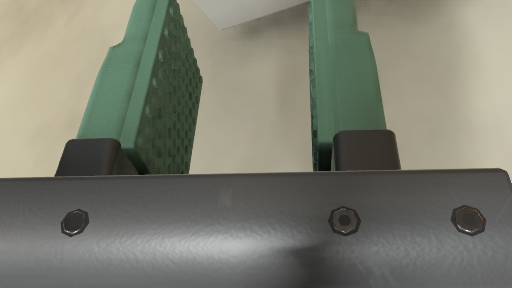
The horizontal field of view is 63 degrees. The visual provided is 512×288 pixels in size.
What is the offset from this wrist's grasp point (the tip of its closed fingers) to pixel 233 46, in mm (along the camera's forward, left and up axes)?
(271, 19, 60)

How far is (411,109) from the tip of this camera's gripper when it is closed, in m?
0.184

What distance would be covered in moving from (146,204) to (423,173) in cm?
4.5

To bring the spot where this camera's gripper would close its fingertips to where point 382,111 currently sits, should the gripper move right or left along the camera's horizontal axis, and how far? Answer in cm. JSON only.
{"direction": "right", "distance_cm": 2.7}

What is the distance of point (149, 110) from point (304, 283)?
5.2 cm

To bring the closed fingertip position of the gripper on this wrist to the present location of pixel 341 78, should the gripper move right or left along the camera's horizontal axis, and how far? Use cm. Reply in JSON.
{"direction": "right", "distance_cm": 2.0}

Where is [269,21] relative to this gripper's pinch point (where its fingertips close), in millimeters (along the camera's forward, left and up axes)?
(261, -14, 80)

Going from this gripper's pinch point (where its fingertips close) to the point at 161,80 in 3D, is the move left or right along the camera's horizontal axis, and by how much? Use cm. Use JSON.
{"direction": "left", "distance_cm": 2.1}

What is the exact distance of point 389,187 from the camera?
0.066 m

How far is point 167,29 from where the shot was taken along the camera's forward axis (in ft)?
0.349

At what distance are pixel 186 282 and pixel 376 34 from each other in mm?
297

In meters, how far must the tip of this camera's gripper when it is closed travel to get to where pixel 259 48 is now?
0.257

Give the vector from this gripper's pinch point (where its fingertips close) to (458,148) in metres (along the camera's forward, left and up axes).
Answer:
(0.124, -0.123, -0.035)

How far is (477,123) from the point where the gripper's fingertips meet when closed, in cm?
18.5

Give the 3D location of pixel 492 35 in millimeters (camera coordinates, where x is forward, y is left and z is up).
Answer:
(272, -153, 70)

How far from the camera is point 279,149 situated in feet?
1.043

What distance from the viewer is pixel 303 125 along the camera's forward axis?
1.038 ft

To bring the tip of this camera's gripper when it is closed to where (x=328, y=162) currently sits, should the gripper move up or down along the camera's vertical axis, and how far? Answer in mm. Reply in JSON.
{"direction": "down", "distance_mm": 36}

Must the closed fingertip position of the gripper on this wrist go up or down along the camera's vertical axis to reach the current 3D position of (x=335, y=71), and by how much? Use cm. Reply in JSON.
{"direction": "down", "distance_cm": 1.7}

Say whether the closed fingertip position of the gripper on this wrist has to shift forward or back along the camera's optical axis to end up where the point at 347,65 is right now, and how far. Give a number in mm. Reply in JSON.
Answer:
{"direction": "back", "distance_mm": 38}
